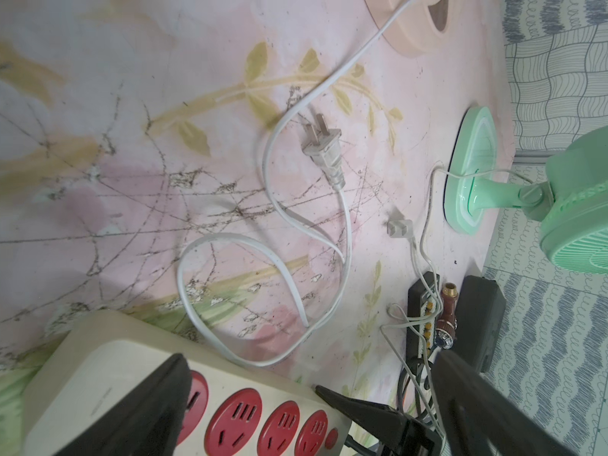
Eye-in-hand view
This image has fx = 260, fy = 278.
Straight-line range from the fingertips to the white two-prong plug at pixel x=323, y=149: 6 inches.
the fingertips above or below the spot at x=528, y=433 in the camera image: Above.
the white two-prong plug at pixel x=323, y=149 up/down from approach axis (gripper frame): Up: 2 inches.
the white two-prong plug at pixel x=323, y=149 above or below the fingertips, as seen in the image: Above.
